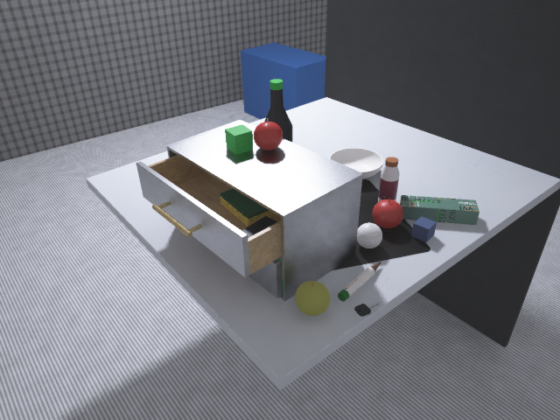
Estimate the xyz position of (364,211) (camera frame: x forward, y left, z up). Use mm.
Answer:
(1158, -210, -3)

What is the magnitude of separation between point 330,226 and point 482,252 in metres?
0.87

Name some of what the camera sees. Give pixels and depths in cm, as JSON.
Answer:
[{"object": "box", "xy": [440, 209], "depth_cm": 109.3}, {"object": "block", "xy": [239, 139], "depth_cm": 97.4}, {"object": "key", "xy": [365, 309], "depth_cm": 87.5}, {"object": "sponge", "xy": [243, 206], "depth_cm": 93.9}]

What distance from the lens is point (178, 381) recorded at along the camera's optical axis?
1521 millimetres

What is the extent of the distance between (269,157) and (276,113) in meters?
0.18

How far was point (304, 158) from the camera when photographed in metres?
0.96

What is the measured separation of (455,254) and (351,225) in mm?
250

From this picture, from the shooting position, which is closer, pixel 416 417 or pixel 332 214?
pixel 332 214

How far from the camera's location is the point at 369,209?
116.4 cm

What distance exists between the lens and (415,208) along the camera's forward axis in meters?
1.10

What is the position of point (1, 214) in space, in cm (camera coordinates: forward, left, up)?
(238.6, 148.2, -2.6)

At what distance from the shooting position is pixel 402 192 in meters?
1.23

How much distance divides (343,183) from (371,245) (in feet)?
0.65

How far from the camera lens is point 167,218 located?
2.873ft

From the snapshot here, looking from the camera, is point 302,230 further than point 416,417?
No

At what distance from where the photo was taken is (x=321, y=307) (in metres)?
0.84

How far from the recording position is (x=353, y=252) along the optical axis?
1002 mm
